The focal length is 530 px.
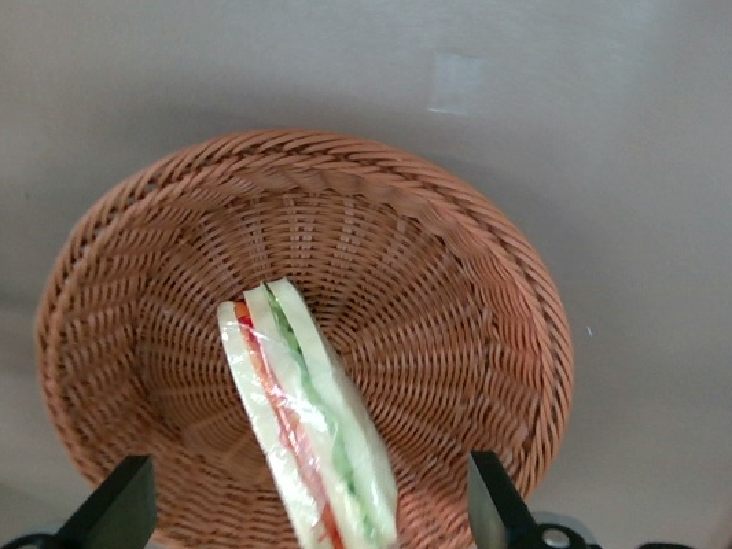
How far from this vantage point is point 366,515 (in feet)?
0.830

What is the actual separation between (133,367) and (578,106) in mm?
307

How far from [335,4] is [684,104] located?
0.196 m

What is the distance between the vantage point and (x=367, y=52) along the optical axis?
0.280 m

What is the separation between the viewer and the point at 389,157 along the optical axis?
0.804 ft

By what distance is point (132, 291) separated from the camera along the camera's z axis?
310mm

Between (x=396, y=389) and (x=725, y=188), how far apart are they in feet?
0.743

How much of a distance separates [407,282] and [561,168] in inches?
4.29

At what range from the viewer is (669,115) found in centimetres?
29.5

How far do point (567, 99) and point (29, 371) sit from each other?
0.379 meters

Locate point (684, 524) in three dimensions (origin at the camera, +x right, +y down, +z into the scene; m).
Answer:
(0.239, 0.188, 0.409)

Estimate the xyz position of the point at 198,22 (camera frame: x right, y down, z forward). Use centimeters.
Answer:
(-8.8, -13.2, 27.3)

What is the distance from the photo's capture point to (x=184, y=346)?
0.326m

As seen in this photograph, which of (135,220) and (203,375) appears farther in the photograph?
(203,375)

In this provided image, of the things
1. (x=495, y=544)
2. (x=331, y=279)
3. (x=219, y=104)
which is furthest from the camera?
(x=331, y=279)

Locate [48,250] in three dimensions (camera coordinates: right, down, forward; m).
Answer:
(-0.196, -0.015, 0.320)

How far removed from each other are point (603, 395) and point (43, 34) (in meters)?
0.402

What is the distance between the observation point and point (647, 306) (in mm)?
340

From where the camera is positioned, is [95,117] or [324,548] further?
[95,117]

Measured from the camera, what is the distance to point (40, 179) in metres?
0.303

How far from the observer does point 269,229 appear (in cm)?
30.4

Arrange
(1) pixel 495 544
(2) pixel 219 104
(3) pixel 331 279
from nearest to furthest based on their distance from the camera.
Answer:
(1) pixel 495 544 < (2) pixel 219 104 < (3) pixel 331 279

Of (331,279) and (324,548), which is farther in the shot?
(331,279)
